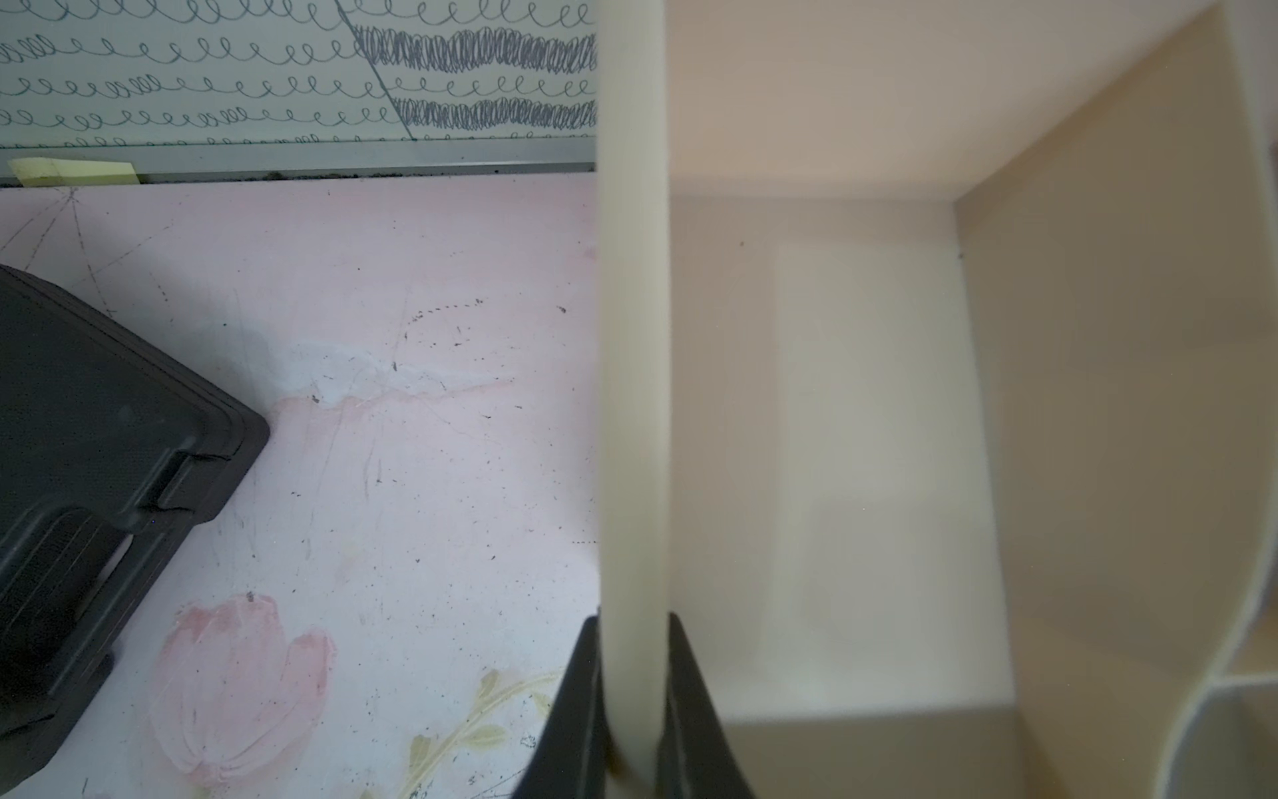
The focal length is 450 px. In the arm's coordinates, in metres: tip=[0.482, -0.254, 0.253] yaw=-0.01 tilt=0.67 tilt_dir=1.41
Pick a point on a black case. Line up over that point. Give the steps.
Black case: at (130, 447)
Where the gripper would land: (630, 642)
Offset right in the picture ~ -0.253 m
Offset up in the picture ~ 0.050 m
Picture right, in the arm's axes = (cos(yaw), sin(yaw)) = (cos(-0.01), sin(-0.01)) = (1.000, -0.010)
Picture up, in the arm's axes = (-sin(yaw), cos(yaw)) = (0.010, 1.000)
Move = offset right * picture right + offset up * picture up = -0.253 * (1.000, -0.010) + 0.050 * (0.010, 1.000) = (-0.253, 0.053) m
New position = tip + move = (0.482, -0.254) + (-0.253, 0.053) = (0.229, -0.201) m
Length of the move = sqrt((-0.253)**2 + 0.053**2) = 0.258 m
Lined up already (within 0.02 m)? 0.258 >= 0.02, so no
